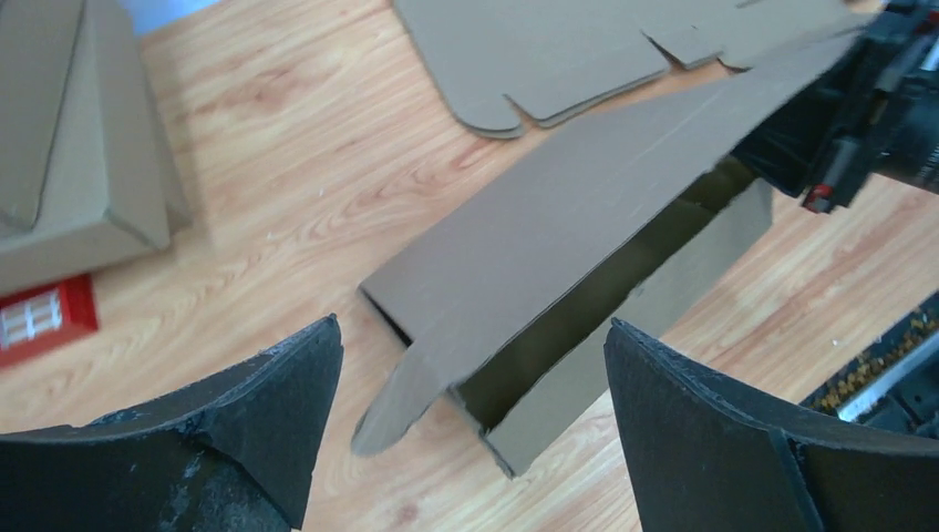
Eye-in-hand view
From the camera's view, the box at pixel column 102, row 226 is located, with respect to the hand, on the left.
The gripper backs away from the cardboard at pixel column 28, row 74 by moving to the right.
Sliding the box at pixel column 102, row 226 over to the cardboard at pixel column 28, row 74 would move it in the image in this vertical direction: up.
